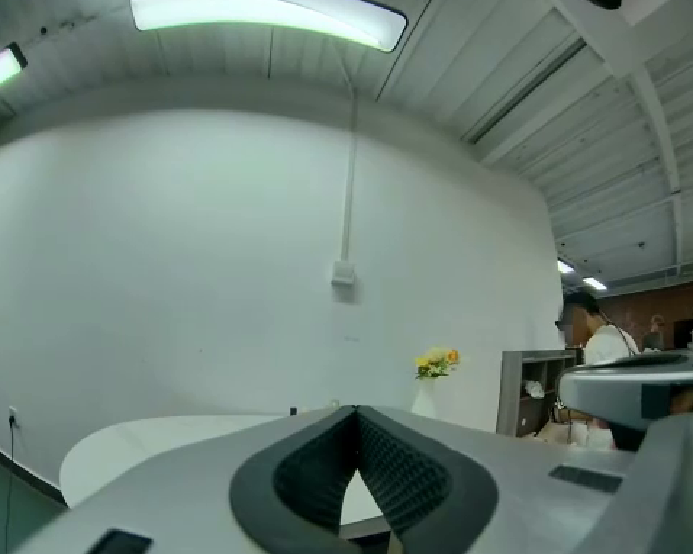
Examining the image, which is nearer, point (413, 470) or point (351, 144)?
point (413, 470)

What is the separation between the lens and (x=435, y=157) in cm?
128.2

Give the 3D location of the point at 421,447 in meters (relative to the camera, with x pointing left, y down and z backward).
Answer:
(-0.026, 0.059, -0.061)

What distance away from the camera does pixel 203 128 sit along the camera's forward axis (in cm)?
90.1

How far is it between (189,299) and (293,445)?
2.883ft

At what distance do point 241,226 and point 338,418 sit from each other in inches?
35.80

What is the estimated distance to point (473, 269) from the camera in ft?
3.761

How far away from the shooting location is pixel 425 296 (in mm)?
1008

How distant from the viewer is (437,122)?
4.607 feet

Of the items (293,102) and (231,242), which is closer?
(231,242)

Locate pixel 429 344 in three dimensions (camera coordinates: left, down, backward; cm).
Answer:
(-39.4, 31.5, -95.7)

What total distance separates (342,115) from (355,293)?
1.047 metres

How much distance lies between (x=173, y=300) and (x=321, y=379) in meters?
0.647

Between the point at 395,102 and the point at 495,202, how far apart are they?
0.999m

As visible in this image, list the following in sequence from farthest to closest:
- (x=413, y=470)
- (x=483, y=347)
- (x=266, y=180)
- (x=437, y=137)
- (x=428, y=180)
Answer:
(x=437, y=137), (x=428, y=180), (x=483, y=347), (x=266, y=180), (x=413, y=470)

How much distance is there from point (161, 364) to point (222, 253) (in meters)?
0.488

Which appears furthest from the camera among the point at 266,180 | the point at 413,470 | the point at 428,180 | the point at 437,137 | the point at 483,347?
the point at 437,137

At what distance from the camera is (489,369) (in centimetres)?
103.2

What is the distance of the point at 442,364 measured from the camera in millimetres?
648

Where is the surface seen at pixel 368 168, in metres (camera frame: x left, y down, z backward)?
(-0.113, -0.567, -1.095)

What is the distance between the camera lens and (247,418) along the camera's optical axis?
2.150 ft

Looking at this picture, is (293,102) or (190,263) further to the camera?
(293,102)

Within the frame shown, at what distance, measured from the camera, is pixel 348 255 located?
0.944m
